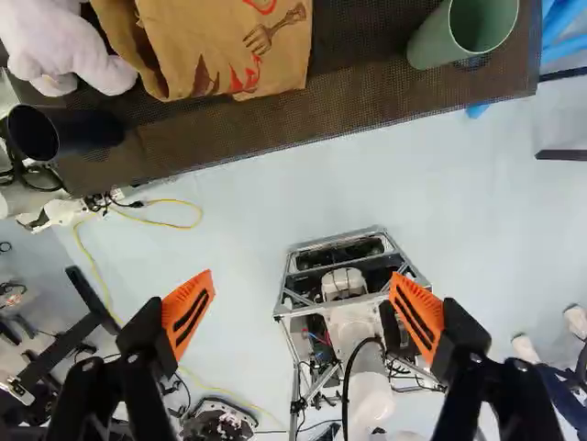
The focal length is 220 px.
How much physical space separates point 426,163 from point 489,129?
310mm

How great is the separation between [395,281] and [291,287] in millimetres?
750

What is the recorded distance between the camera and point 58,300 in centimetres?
153.3

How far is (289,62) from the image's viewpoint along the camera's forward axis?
32.9cm

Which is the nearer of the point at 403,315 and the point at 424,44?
the point at 403,315

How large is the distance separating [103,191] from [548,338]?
2.580 metres

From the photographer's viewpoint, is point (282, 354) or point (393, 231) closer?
point (393, 231)

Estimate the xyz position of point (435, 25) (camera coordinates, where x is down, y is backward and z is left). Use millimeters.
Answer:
(-285, -295, -186)

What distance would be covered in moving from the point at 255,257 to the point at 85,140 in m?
1.007

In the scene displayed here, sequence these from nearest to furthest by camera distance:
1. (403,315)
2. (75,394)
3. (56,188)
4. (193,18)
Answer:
(75,394), (403,315), (193,18), (56,188)

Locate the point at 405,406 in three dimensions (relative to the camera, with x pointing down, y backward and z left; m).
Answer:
(1.464, -1.805, -0.869)

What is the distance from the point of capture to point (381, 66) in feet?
1.379

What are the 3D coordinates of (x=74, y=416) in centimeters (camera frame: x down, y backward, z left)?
(7.2, -8.0, 8.7)

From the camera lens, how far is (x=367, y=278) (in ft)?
2.992

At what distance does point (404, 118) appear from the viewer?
45.6cm

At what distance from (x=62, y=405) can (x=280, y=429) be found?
2.623m

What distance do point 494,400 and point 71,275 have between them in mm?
2074

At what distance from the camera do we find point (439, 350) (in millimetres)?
115

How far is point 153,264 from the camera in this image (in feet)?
4.529

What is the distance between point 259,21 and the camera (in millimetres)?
264

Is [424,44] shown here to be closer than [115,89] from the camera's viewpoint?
Yes

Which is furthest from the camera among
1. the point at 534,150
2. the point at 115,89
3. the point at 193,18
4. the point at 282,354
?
the point at 282,354

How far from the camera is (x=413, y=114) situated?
0.450 meters
